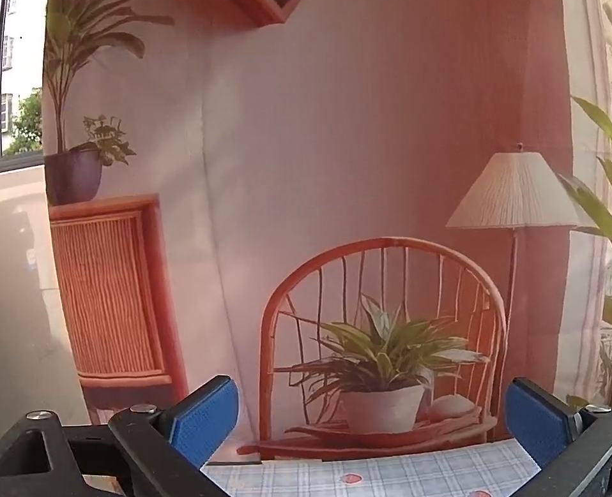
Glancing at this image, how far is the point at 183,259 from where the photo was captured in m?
0.715

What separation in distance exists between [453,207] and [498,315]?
203 millimetres

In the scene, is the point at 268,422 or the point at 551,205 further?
the point at 268,422

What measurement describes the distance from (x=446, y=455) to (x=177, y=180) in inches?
22.82

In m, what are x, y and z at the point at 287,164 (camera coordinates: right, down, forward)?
(-0.028, -0.123, 0.694)

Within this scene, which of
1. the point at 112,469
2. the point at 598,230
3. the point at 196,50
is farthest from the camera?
the point at 598,230

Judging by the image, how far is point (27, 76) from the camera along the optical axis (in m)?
1.180

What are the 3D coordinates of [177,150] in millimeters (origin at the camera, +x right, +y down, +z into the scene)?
(-192, -145, 686)

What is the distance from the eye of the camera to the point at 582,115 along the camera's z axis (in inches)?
26.86

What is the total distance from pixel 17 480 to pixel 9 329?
1.326 meters

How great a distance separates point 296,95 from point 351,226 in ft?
0.696

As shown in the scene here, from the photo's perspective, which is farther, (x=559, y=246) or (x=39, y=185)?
(x=39, y=185)

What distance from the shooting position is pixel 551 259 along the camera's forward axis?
0.730 meters

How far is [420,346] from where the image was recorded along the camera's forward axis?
752 mm

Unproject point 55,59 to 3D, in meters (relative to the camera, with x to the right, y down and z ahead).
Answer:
(-0.416, -0.307, 0.658)

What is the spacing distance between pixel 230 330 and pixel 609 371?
0.721 meters

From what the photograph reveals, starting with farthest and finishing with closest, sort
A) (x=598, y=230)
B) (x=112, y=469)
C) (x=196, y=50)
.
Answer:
(x=598, y=230), (x=196, y=50), (x=112, y=469)

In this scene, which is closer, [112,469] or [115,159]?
[112,469]

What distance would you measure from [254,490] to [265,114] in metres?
0.540

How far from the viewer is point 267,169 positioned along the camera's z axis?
695mm

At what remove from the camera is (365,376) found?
75.8cm

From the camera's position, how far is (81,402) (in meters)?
1.159

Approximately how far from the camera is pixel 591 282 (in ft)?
2.435
